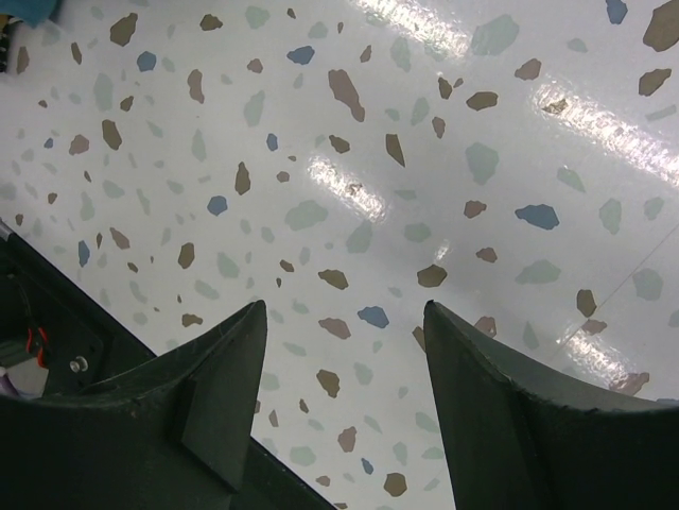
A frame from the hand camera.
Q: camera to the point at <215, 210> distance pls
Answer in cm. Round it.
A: about 27 cm
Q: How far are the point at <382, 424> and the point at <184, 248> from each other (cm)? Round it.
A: about 17 cm
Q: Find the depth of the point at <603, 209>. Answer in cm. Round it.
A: about 19 cm
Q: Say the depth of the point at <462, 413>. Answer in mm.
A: about 99 mm
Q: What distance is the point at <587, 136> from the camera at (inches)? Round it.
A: about 7 in
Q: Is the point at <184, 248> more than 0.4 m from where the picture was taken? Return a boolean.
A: false
